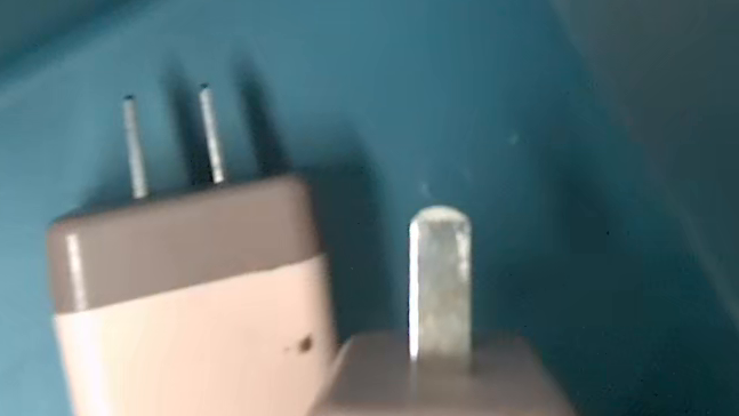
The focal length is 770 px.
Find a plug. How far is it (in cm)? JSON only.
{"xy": [190, 285], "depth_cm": 11.6}
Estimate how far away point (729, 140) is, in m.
0.077
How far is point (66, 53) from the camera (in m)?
0.137
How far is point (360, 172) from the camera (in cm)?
15.2
